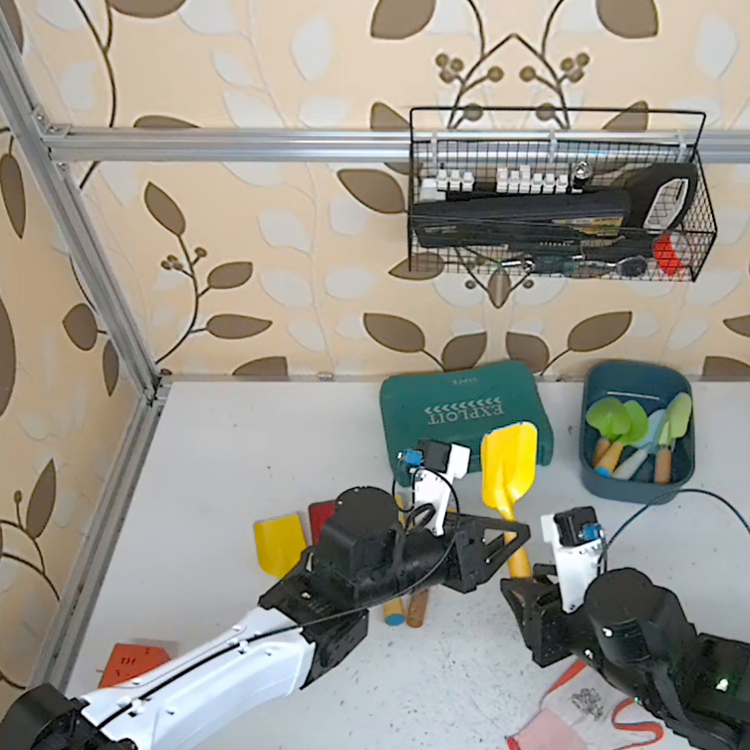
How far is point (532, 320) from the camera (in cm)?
117.6
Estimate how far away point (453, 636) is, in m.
0.945
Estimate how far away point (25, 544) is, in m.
0.950
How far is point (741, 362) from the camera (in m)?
1.241
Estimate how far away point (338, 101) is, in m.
0.908
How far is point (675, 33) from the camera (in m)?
0.849
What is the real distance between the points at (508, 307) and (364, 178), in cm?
30.7
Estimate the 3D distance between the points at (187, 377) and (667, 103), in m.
0.860
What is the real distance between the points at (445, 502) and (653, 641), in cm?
23.6
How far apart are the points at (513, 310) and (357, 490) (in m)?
0.606
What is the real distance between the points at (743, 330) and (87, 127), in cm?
99.3
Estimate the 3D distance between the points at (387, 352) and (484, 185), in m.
0.422
